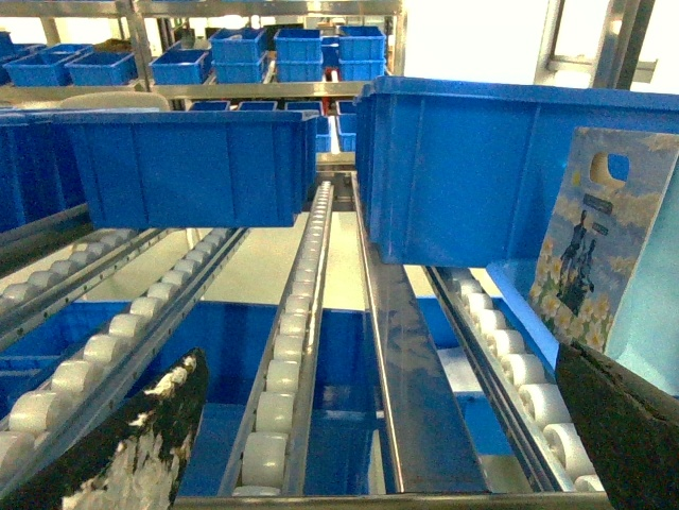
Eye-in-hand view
(1) my fingertips and the flower gift bag, less than 17 centimetres apart? Yes or no?
Solution: No
